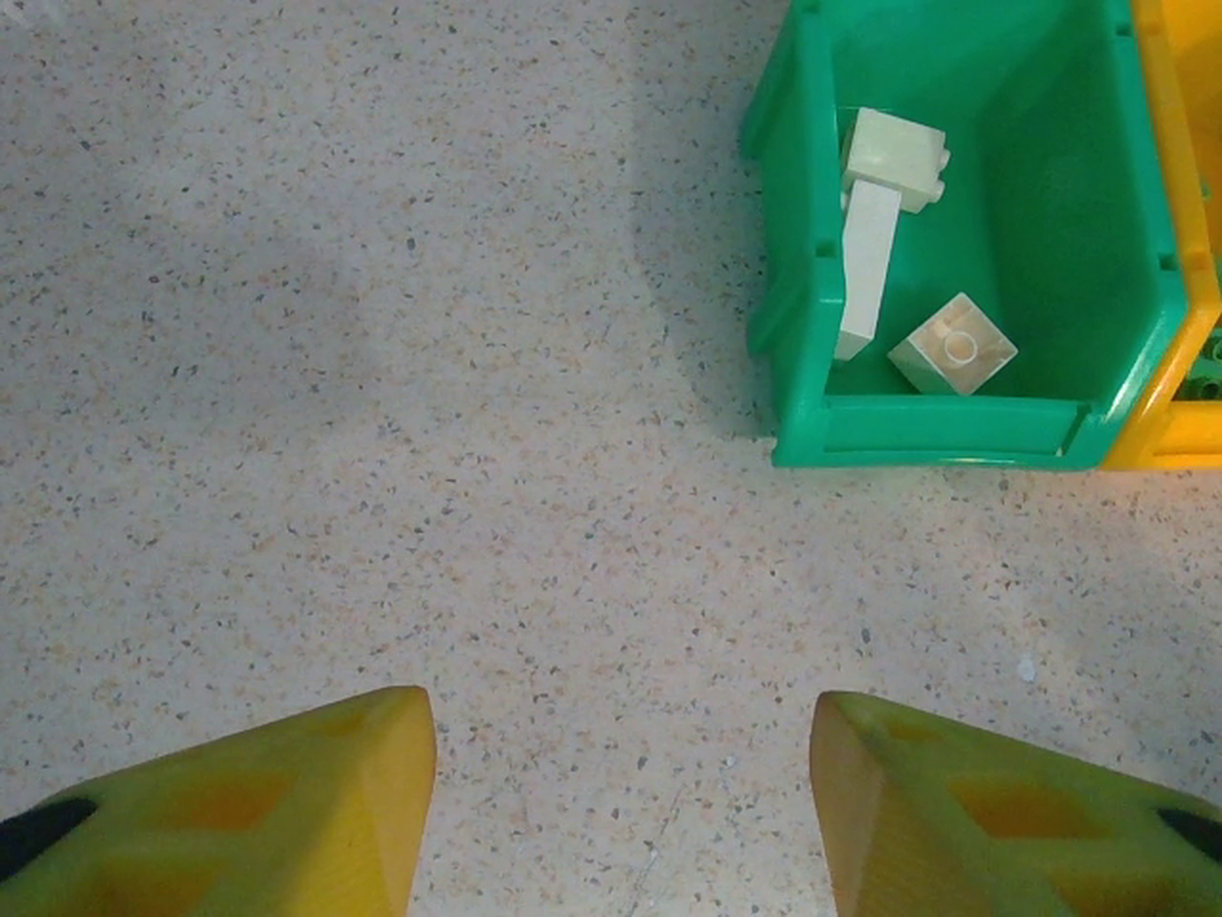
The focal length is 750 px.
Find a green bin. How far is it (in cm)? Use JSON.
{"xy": [1051, 228], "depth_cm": 27.3}
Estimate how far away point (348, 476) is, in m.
0.28
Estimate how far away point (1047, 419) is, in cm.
25.4
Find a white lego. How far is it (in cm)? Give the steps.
Position in the image: (957, 352)
Edge pixels: (915, 387), (989, 321)
Size in the image = √((989 - 915)² + (387 - 321)²) = 99 px
Physical size ≈ 3.7 cm
Distance from the camera = focal length × physical size / size in the image = 750 × 3.7 / 99 = 28.0 cm
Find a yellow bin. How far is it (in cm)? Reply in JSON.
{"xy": [1169, 434], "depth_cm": 26.1}
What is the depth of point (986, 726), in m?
0.27
